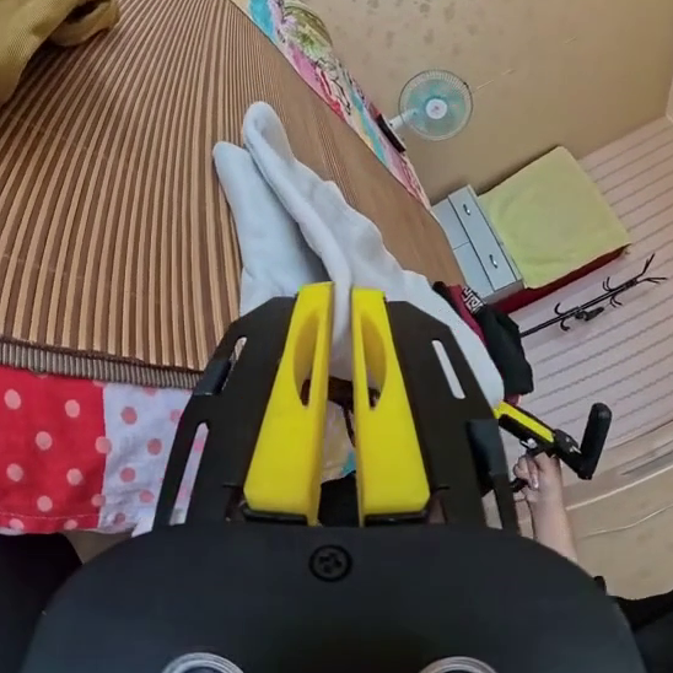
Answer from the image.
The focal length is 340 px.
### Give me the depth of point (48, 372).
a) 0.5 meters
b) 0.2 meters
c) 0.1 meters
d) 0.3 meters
b

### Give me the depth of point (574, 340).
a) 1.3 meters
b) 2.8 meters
b

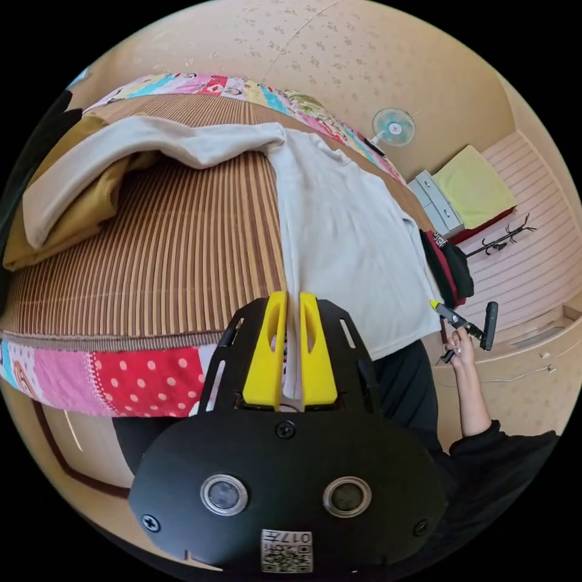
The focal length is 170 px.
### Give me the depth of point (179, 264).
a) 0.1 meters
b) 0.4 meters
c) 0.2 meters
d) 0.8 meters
c

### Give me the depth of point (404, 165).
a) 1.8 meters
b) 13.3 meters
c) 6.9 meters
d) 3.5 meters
a

